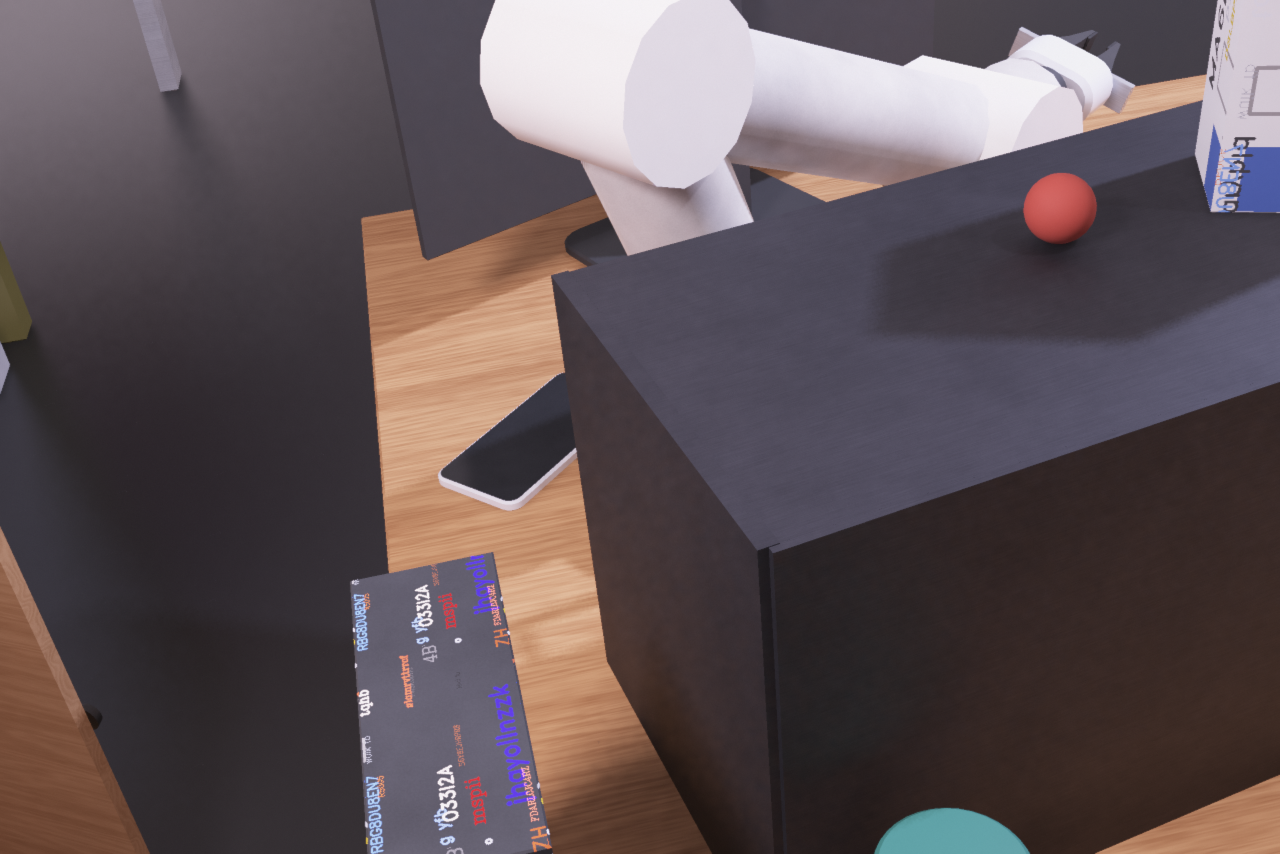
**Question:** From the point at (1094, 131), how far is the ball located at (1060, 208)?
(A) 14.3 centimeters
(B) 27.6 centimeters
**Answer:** A

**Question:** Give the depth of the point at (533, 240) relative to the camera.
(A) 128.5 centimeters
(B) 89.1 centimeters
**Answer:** A

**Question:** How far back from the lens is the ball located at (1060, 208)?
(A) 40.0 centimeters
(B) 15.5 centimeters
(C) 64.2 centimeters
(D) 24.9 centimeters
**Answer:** C

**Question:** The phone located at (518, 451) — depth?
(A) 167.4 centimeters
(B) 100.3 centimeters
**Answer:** B

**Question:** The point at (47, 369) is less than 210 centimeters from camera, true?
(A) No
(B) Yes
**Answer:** A

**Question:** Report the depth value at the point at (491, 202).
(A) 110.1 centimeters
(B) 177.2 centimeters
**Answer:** A

